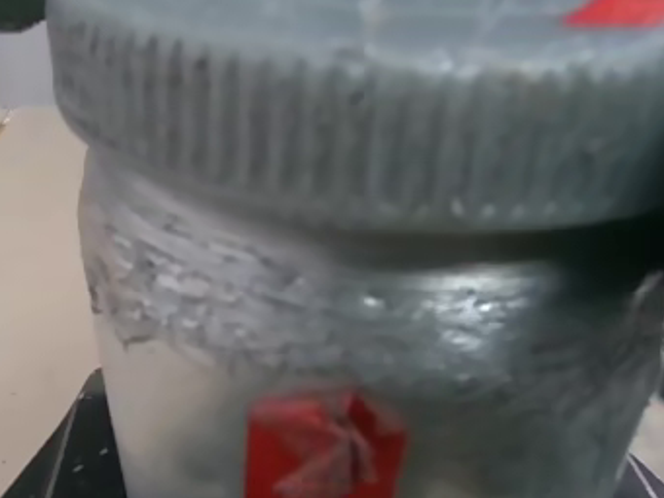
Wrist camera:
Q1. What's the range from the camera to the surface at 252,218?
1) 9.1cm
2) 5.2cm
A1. 2

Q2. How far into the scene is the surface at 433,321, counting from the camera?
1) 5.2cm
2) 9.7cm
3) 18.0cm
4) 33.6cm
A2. 1

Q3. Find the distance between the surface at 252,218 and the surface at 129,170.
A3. 1.0cm.

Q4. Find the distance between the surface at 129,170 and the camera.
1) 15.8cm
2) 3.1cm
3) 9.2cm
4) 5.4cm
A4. 4

